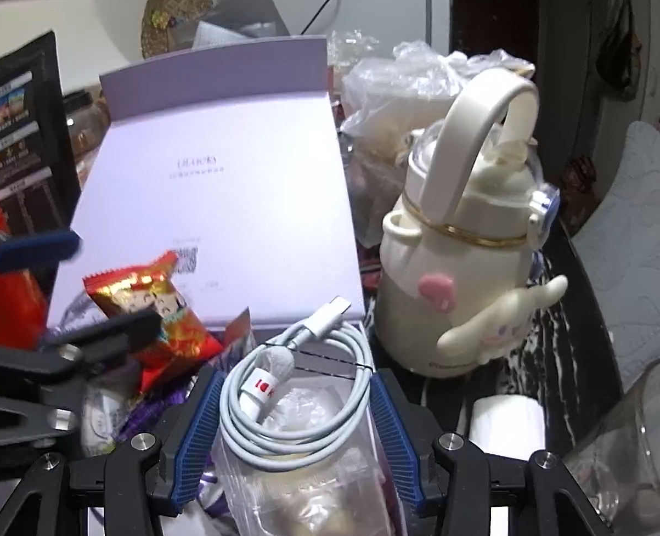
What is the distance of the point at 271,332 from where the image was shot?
0.192 metres

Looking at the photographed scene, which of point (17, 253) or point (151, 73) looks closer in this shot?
point (17, 253)

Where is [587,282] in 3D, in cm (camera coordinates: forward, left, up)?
(31.8, -31.0, -1.2)

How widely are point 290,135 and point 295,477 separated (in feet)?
0.778

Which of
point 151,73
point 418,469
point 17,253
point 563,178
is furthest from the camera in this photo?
point 563,178

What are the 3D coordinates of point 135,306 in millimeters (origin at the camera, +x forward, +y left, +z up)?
(139, 90, -18)

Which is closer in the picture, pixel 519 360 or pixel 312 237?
pixel 312 237

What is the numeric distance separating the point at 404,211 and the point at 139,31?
2.194ft

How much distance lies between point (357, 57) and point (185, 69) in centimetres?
32.9

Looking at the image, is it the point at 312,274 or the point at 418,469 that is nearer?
the point at 418,469

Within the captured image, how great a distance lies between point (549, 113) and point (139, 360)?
353.3 centimetres

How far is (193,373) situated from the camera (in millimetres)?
157

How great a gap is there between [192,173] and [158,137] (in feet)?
0.213

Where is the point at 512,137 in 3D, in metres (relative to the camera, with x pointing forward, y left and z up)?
(0.149, -0.096, 0.068)

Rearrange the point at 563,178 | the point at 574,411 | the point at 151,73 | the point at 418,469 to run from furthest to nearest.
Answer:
the point at 563,178 → the point at 151,73 → the point at 574,411 → the point at 418,469

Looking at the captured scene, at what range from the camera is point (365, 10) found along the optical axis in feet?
2.055

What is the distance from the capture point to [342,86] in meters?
0.278

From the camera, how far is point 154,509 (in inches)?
2.12

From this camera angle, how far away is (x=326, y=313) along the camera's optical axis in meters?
0.139

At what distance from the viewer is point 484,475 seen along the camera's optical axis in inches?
2.49

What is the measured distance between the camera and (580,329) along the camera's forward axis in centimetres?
26.1

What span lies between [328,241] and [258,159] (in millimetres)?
89

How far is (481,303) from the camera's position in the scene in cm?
16.1
